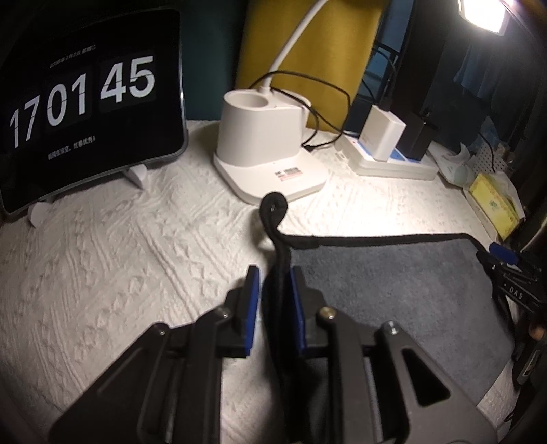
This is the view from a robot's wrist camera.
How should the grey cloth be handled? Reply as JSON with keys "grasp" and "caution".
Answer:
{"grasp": "pinch the raised edge between the fingertips", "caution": "move slowly and keep clear of the lamp and cables"}
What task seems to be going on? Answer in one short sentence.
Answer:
The gripper seems to be folding or moving a dark grey cloth on a table.
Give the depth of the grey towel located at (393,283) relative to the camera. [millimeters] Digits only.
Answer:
134
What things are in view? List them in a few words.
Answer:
Tablet clock, white lamp base, power strip, charger, cables, grey cloth, yellow box, gripper.
